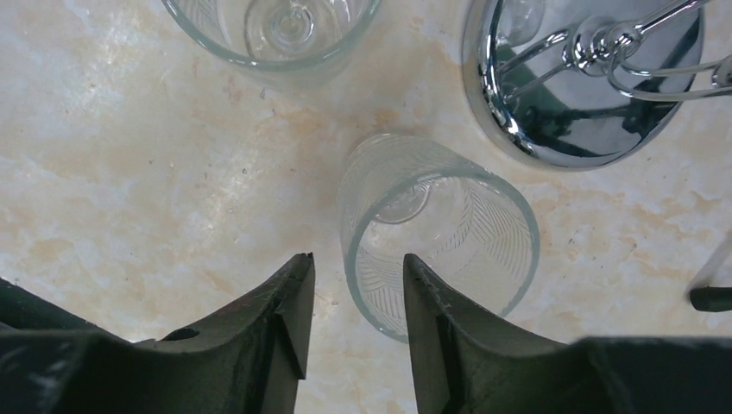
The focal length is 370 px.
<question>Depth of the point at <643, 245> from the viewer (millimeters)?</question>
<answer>I'd say 271 millimeters.</answer>
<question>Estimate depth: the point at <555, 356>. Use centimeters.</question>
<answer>Estimated at 3.6 centimeters.</answer>
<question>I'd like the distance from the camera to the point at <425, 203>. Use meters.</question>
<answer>Roughly 0.239 meters.</answer>
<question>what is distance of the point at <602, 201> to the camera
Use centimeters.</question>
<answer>25.9 centimeters.</answer>
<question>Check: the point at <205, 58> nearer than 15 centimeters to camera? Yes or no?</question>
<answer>no</answer>
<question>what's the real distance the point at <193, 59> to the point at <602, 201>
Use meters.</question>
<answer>0.277 meters</answer>
